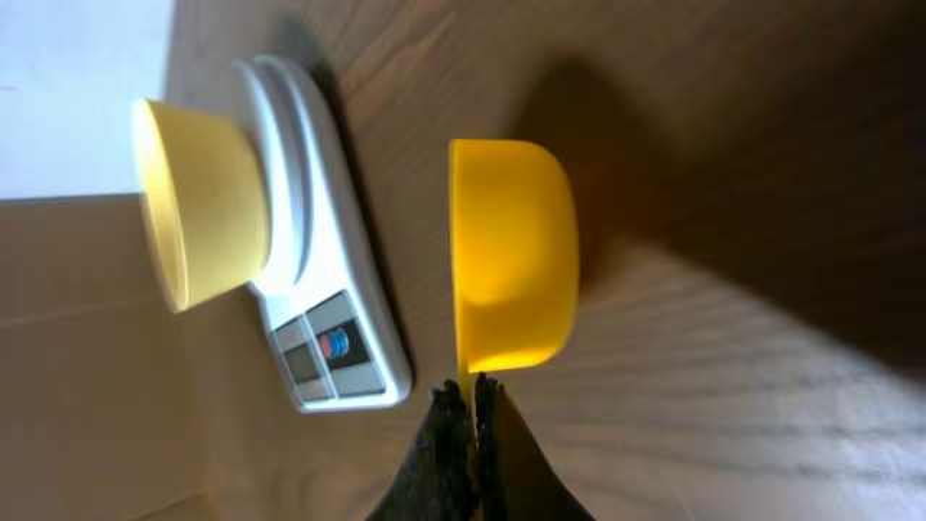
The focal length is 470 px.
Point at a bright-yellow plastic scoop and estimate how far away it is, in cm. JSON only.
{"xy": [512, 210], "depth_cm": 10.6}
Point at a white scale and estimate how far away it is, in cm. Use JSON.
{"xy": [329, 324], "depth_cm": 25.7}
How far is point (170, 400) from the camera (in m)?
0.891
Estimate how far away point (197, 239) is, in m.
0.233
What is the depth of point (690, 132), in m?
0.115
